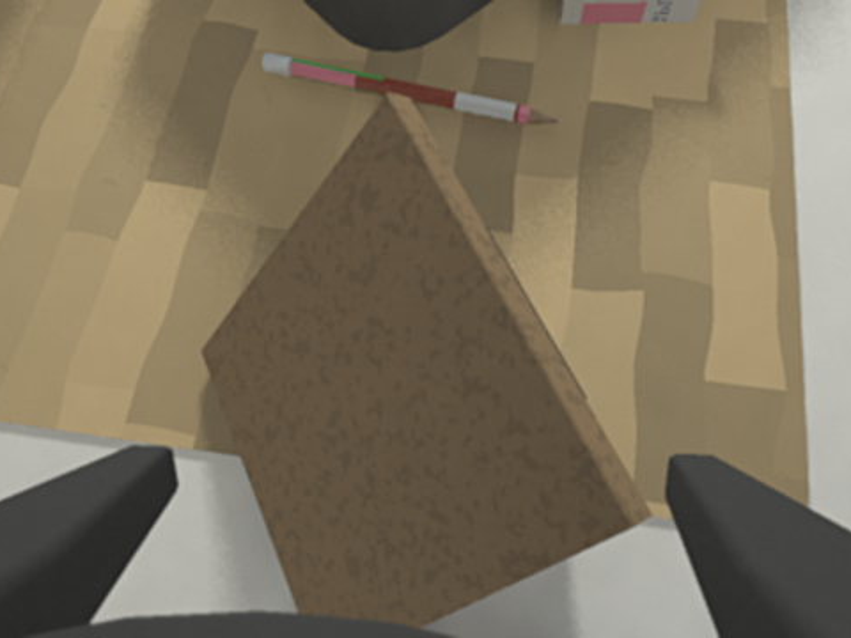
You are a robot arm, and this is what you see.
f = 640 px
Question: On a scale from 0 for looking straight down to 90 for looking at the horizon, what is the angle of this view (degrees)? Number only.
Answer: 21

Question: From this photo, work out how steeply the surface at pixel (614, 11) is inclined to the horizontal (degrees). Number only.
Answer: 90

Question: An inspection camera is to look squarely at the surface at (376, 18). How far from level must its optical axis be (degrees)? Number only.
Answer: 0

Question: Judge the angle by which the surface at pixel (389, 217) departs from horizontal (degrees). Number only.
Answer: 46

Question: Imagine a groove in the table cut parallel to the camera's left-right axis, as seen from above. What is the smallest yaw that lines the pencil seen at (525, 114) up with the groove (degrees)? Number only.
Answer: 16

